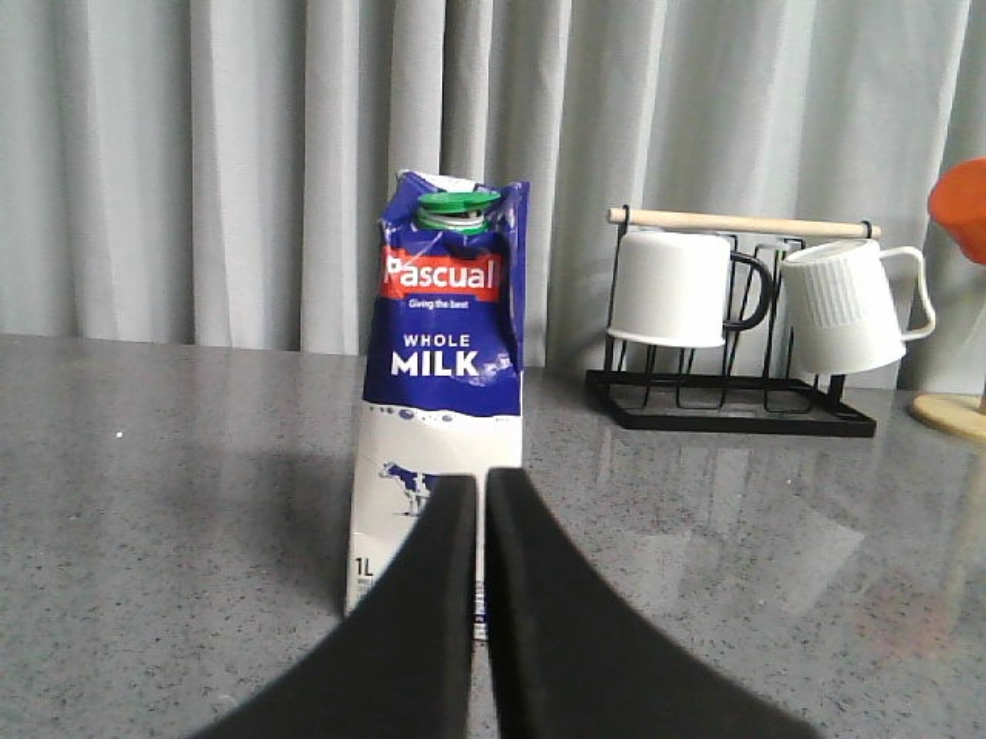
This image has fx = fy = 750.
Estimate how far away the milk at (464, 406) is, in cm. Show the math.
True size ≈ 6.6 cm
Edges: (363, 396), (521, 413)
Size in the image = sqrt((521 - 363)^2 + (413 - 396)^2) = 159 px
Depth = focal length * true size / size in the image = 750 * 6.6 / 159 = 31.1 cm
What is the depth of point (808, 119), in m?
0.764
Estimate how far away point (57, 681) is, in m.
0.296
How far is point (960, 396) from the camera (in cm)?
78.5
